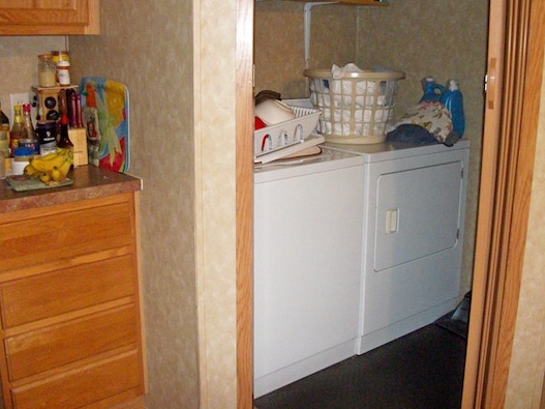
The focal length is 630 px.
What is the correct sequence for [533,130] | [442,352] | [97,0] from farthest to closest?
[442,352] → [97,0] → [533,130]

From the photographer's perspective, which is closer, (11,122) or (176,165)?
(176,165)

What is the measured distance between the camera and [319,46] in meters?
3.13

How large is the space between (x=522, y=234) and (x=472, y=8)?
4.65 ft

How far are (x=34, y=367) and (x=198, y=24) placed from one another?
3.97ft

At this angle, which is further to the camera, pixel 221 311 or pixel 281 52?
pixel 281 52

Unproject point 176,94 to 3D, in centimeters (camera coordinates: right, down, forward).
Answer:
(-28, -32, 185)

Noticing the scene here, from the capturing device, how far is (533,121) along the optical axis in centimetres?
179

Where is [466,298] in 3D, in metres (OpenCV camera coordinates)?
(0.95, 0.46, 3.05)

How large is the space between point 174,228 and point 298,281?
2.20 ft

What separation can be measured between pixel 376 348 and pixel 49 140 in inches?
65.7

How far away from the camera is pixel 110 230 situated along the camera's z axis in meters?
2.12

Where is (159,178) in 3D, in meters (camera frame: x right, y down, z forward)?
(-0.36, -0.08, 2.01)

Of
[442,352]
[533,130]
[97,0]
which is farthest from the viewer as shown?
[442,352]

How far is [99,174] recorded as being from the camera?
87.4 inches

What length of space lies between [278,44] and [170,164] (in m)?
1.24

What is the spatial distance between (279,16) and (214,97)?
50.7 inches

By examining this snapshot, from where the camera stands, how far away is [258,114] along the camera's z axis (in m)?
2.46

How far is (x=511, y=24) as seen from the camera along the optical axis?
1750 mm

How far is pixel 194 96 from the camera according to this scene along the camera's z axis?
5.82 ft

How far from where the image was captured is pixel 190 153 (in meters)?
1.83

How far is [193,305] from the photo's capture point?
77.0 inches
